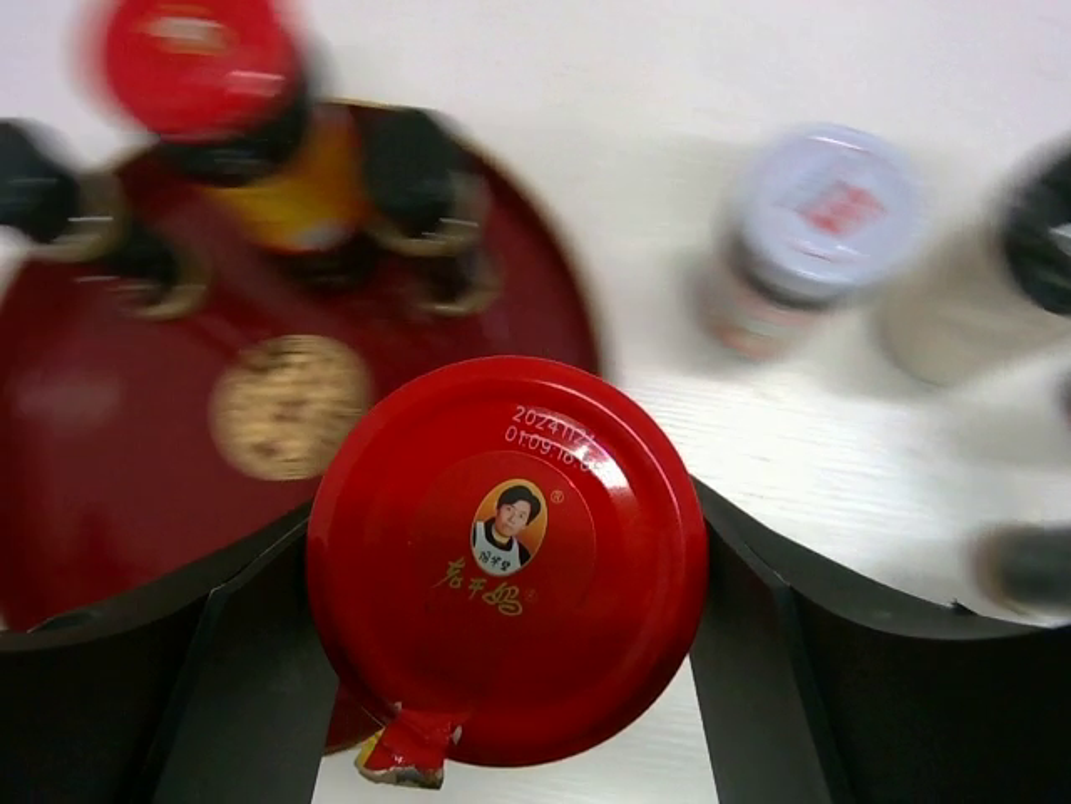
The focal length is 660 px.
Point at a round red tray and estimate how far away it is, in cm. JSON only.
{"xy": [84, 436], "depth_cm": 31.6}
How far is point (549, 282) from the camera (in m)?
0.32
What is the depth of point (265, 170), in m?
0.22
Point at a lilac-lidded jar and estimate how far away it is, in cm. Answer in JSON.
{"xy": [819, 215], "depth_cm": 22.4}
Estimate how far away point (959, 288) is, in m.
0.25
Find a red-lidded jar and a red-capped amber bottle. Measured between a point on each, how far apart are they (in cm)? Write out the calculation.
Red-lidded jar: pixel (504, 561), depth ≈ 10.0 cm
Red-capped amber bottle: pixel (203, 82), depth ≈ 19.6 cm
Offset in the image plane ≈ 15.4 cm
Depth offset = 19.6 - 10.0 = 9.6 cm
Distance = √(offset in the image plane² + depth offset²) = √(15.4² + 9.6²) = 18.1 cm
